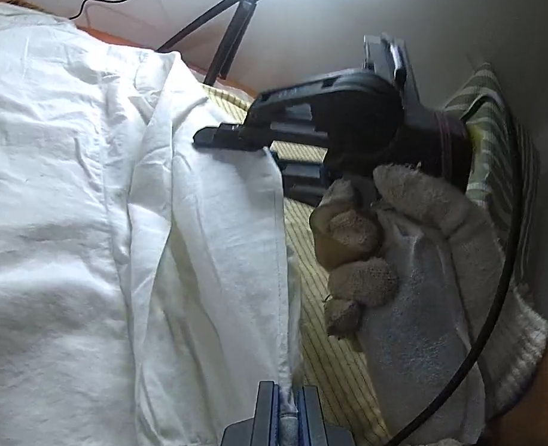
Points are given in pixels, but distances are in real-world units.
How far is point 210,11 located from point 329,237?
0.50m

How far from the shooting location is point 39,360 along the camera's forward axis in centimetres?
12.3

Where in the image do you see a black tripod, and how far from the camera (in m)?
(235, 28), 0.489 m

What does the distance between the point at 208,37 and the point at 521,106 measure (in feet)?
3.07

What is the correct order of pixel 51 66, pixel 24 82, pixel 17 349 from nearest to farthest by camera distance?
pixel 17 349
pixel 24 82
pixel 51 66

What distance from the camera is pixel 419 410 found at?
138 mm

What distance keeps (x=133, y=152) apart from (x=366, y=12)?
0.57 m

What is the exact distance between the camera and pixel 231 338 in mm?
145

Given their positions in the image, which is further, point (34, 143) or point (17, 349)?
point (34, 143)

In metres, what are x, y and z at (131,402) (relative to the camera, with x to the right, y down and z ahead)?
(-0.063, 0.075, 0.136)

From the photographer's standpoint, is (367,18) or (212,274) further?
(367,18)

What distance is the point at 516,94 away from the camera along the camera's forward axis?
867 millimetres

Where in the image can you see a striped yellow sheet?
(330, 336)

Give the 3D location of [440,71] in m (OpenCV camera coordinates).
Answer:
(0.381, -0.376, 0.755)

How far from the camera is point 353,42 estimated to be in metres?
0.65

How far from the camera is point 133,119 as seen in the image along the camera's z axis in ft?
0.94

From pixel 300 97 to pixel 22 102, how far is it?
8.62 inches

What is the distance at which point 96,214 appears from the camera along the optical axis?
198 mm

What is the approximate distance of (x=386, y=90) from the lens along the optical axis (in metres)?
0.17
